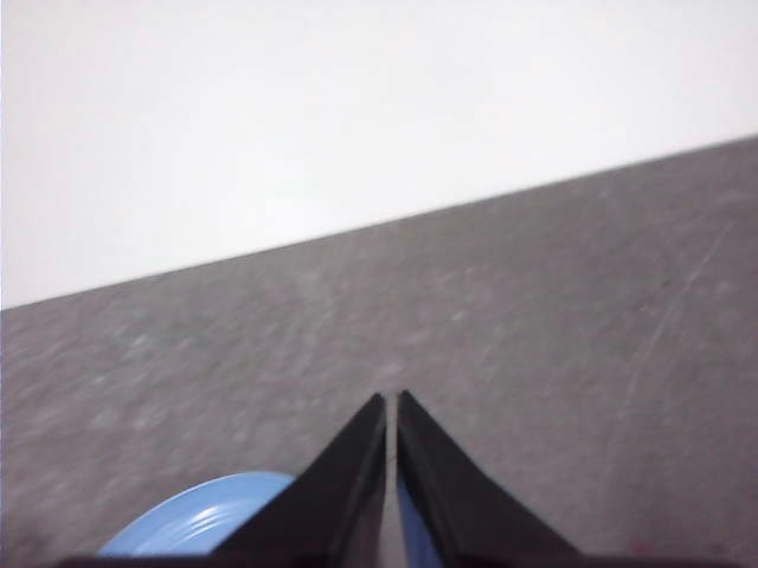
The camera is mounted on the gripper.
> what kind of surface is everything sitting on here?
A mottled dark grey-brown surface
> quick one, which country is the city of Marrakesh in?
Marrakesh is in Morocco.
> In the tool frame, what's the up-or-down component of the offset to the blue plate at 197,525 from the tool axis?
down: 0.225 metres
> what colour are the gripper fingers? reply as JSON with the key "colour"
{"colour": "black"}
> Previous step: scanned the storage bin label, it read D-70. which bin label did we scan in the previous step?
The scanned bin label was D-70.
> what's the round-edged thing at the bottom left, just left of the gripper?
It looks like a light blue plate or shallow dish, partly out of view.
